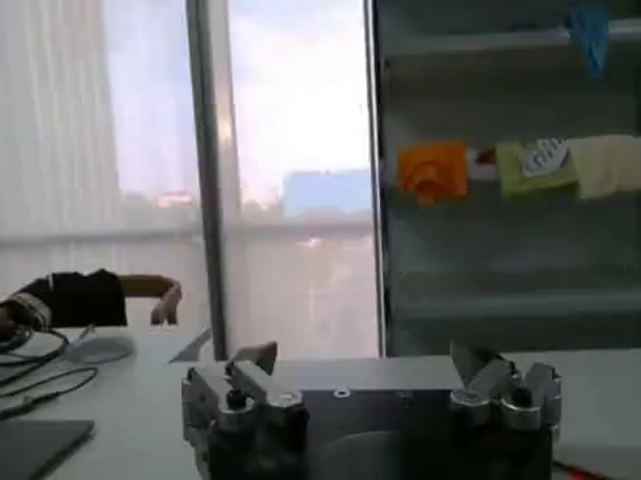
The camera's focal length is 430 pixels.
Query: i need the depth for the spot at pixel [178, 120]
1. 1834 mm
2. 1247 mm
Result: 1. 1834 mm
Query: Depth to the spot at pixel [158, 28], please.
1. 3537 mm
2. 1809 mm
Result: 2. 1809 mm
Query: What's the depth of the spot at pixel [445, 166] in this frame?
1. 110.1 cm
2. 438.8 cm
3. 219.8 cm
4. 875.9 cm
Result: 1. 110.1 cm
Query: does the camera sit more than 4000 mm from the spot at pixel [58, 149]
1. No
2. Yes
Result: 1. No
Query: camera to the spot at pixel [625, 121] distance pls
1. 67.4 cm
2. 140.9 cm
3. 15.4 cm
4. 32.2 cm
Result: 2. 140.9 cm
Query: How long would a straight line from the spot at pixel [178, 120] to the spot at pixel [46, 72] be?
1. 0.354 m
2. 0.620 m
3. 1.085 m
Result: 2. 0.620 m
